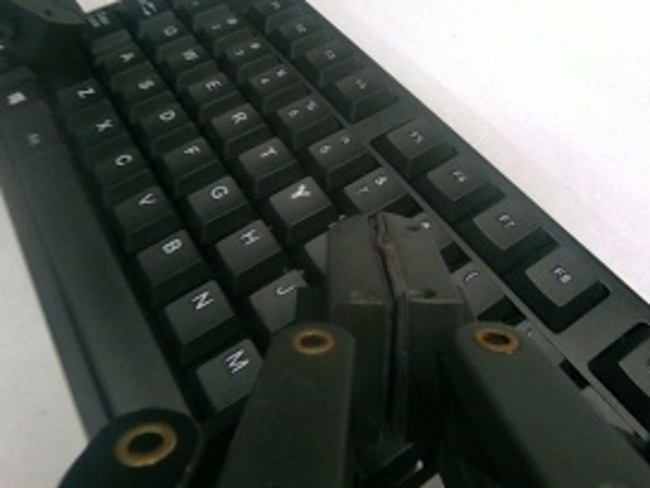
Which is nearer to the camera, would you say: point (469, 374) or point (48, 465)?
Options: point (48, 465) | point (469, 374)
point (469, 374)
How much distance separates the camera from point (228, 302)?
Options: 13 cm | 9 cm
13 cm
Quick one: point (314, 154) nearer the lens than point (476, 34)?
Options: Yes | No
Yes
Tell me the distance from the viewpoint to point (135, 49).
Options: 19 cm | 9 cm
19 cm
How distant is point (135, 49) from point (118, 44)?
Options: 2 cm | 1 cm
1 cm
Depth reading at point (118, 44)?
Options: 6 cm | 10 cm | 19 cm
19 cm
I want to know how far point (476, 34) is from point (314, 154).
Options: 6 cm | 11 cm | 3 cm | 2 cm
11 cm
